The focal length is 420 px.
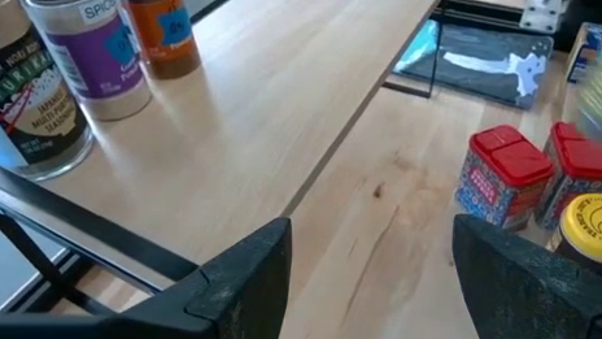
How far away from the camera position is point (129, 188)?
265 millimetres

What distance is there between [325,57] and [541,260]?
29.9cm

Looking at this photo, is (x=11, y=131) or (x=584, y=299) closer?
(x=584, y=299)

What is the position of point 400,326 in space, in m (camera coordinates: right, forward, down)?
(0.080, 0.335, 0.126)

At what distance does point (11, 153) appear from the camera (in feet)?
0.841

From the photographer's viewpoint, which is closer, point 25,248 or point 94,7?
point 94,7

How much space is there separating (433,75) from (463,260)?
50.6 cm

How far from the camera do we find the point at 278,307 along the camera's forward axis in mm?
91

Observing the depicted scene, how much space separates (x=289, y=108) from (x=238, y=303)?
0.249 meters

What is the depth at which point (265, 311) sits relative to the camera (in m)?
0.081

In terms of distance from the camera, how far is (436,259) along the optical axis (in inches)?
14.70

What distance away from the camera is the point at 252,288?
0.073 metres

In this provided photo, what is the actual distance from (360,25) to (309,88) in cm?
10.7

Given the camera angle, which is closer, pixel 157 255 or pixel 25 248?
pixel 157 255

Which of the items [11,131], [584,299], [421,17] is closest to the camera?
[584,299]

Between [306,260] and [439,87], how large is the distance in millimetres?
310

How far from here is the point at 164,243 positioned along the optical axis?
0.768ft

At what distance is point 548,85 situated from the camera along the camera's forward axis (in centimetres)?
53.5

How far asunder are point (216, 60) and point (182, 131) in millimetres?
91

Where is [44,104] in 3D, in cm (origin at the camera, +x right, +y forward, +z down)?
(-14.7, 25.1, -3.8)

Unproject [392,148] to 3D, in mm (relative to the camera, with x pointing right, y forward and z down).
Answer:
(106, 478, -24)

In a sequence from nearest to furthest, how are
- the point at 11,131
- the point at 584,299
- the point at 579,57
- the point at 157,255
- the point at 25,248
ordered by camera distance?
the point at 584,299
the point at 157,255
the point at 11,131
the point at 25,248
the point at 579,57

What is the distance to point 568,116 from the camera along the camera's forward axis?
1.604 feet
